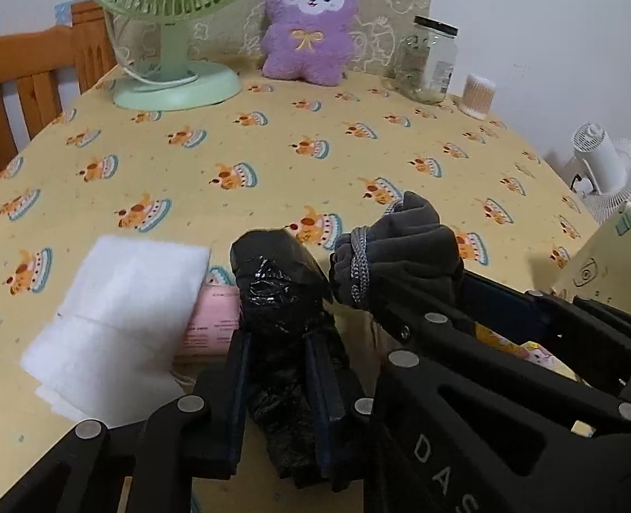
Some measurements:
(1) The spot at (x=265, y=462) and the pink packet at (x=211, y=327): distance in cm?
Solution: 6.5
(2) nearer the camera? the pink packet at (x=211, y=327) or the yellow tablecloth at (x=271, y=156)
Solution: pink packet
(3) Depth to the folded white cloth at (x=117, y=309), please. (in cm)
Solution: 11.1
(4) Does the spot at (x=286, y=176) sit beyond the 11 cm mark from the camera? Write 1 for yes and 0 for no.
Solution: 1
